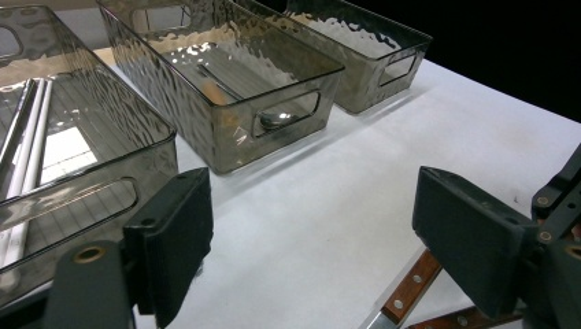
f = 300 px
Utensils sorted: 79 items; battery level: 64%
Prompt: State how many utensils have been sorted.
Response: 79 items

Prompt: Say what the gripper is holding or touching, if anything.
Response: The gripper's jaws are open and don't appear to be holding anything.

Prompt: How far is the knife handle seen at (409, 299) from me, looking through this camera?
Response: approx. 20.4 centimetres

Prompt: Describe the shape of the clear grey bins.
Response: They are rectangular, open-topped bins.

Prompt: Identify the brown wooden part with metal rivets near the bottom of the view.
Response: It is the handle of a utensil, probably a knife.

